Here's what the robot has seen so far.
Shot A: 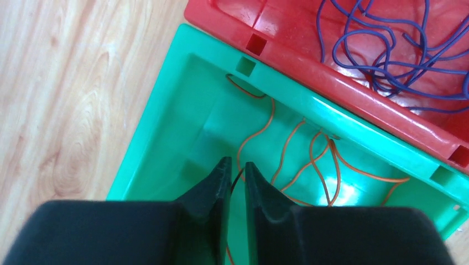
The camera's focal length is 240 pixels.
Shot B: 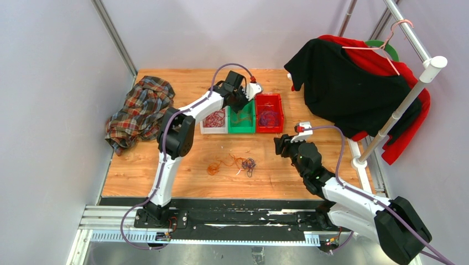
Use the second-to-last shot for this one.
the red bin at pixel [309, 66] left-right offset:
right: 1.1 in
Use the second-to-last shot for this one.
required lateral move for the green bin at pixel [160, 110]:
left
